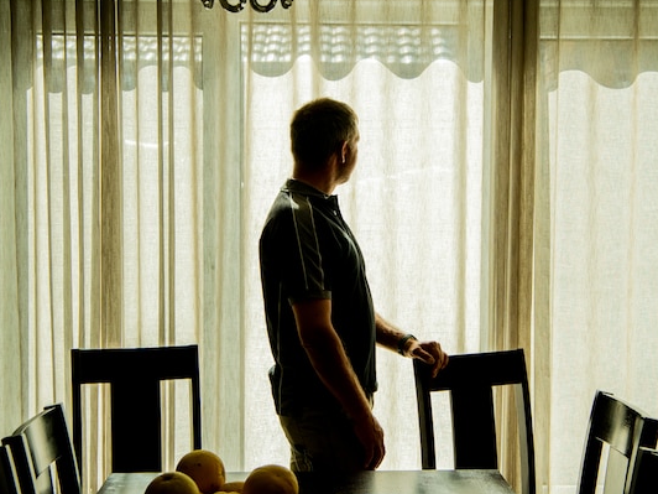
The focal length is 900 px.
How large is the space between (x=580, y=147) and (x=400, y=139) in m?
0.65

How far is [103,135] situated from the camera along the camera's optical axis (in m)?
3.18

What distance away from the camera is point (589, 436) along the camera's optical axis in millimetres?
2126

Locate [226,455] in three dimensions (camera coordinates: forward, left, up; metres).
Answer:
(3.21, 0.36, -0.74)

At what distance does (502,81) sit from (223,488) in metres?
2.00

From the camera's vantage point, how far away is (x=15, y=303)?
10.6 ft

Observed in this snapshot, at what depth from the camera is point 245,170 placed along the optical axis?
3188mm

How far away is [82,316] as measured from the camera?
125 inches

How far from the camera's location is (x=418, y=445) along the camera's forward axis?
3217mm

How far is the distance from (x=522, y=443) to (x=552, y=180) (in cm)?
106

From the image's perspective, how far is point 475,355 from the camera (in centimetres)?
254

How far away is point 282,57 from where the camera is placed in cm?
320

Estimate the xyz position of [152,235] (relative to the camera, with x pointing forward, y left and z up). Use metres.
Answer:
(3.21, 0.62, 0.04)

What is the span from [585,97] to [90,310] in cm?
190

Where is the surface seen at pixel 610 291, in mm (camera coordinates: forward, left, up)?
(3176, -1017, -161)

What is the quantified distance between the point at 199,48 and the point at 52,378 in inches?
49.8

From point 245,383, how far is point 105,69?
1198 mm

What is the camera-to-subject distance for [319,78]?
318 centimetres
